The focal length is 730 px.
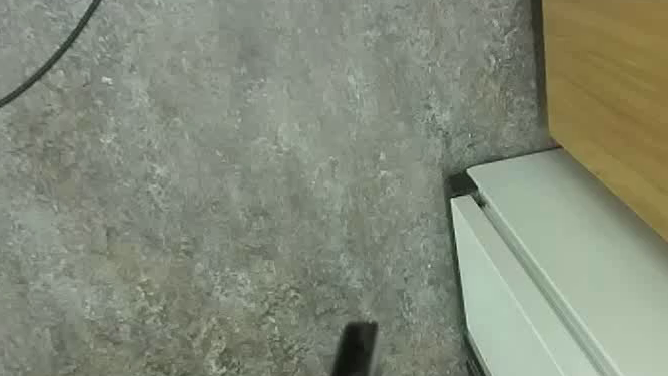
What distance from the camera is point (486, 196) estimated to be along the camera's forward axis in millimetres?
1220

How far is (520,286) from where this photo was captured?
96.7cm

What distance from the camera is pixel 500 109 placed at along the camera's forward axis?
1.346 metres

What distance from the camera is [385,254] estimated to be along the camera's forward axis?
4.752ft

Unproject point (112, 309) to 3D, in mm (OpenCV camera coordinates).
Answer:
(-426, 239, 1487)

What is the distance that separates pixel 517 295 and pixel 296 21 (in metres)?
0.615

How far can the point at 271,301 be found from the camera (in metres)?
1.491

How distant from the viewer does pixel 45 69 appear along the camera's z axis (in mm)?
1306

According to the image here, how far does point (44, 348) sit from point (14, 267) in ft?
0.604

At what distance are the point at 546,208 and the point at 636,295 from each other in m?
0.295

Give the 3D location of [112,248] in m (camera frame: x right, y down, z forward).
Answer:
(-0.408, 0.116, 1.436)

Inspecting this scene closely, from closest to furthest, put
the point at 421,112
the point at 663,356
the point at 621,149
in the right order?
the point at 663,356
the point at 621,149
the point at 421,112

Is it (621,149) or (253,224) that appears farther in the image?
(253,224)

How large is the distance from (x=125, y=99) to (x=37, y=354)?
565 mm

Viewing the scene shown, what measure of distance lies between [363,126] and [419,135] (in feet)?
0.344

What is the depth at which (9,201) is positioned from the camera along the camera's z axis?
54.84 inches

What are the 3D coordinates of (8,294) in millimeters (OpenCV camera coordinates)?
(-606, 204, 1465)

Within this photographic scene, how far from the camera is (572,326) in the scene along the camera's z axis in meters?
0.847

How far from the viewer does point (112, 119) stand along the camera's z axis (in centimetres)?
134.3

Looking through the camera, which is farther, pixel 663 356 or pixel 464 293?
pixel 464 293

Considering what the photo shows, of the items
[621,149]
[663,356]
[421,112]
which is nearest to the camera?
[663,356]

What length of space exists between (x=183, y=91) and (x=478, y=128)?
1.723 ft

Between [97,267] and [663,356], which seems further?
[97,267]
